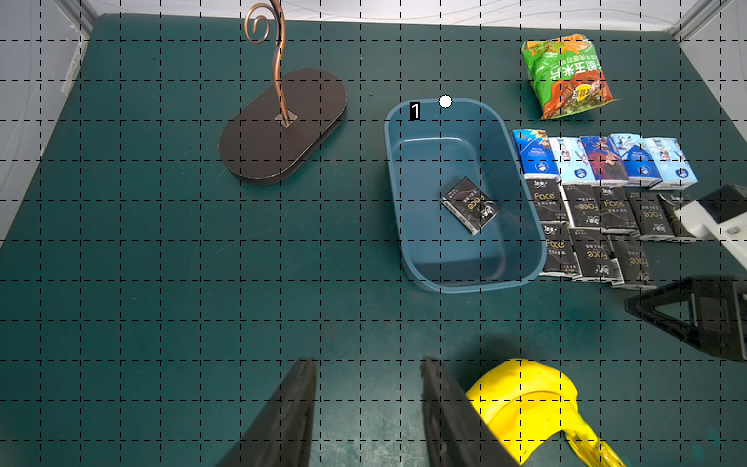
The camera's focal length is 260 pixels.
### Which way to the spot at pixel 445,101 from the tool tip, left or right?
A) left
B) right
B

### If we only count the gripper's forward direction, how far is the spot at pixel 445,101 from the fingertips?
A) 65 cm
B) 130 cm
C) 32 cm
C

